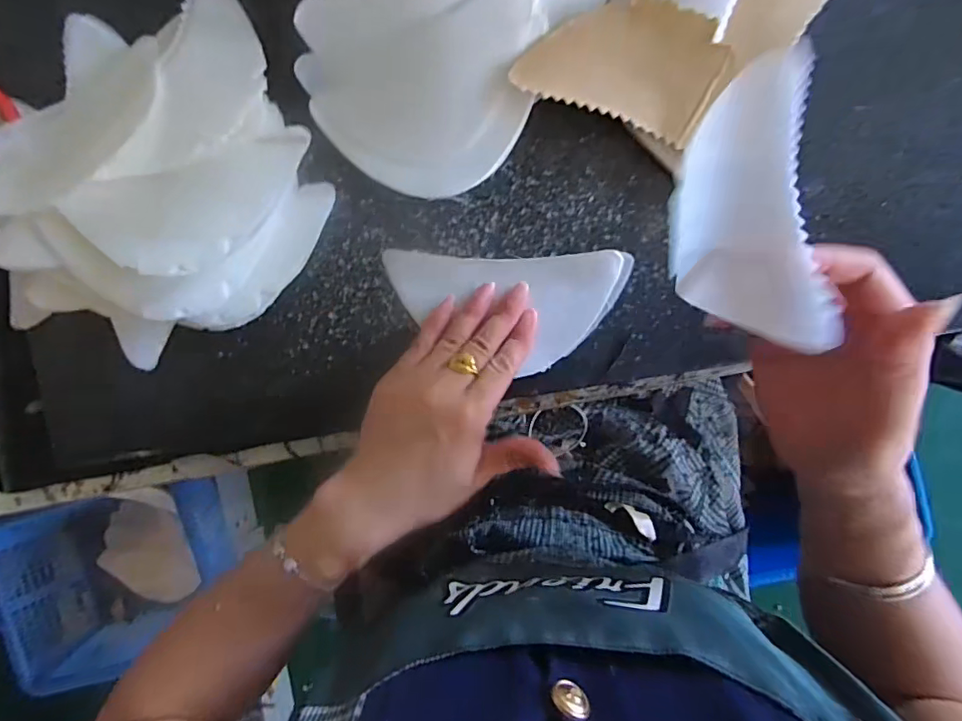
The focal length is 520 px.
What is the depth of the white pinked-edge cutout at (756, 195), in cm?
23.7
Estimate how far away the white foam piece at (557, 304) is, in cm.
33.1
